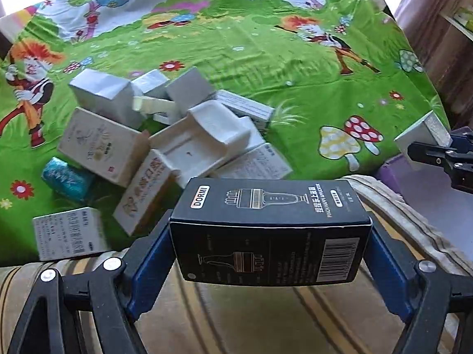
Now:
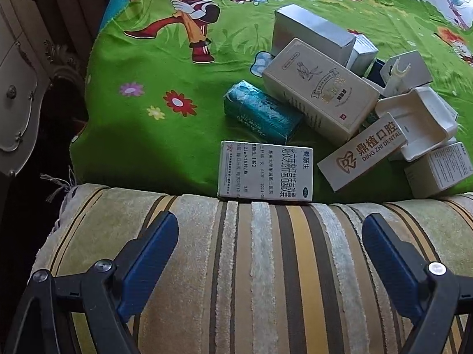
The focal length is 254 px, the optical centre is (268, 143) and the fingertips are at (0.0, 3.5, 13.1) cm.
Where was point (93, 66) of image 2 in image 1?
out of view
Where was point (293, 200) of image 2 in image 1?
[82, 255]
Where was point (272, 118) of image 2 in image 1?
[72, 185]
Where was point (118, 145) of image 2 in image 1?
out of view
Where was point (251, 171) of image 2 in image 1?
[52, 237]
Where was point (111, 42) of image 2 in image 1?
out of view
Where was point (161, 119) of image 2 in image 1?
[10, 208]
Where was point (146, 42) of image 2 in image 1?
out of view
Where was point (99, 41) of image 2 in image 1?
out of view
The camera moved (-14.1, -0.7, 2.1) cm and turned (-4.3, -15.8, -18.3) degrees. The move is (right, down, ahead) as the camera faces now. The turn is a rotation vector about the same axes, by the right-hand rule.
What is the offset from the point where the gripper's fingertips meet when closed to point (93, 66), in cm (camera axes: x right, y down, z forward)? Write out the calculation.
In image 1: out of view, so can't triangulate
Depth by eye: about 20.5 cm
Right of the camera: about -17.9 cm
Down from the camera: about -7.9 cm
Offset = (right, down, depth) - fingertips = (-17.9, -7.9, 20.5) - (0.0, 3.5, 13.1) = (-17.9, -11.4, 7.4) cm
Between the fingers? no
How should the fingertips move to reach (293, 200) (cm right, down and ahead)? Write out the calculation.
In image 1: (82, 255)
Lens distortion: too large to triangulate
Depth by eye: about 17.8 cm
Right of the camera = (x - centre x) * depth / focal length = (293 - 268) * 17.8 / 254 = 1.8 cm
Down from the camera = (y - centre y) * depth / focal length = (200 - 143) * 17.8 / 254 = 4.0 cm
Offset = (right, down, depth) - fingertips = (1.8, 4.0, 17.8) - (0.0, 3.5, 13.1) = (1.8, 0.5, 4.7) cm
Between the fingers? no
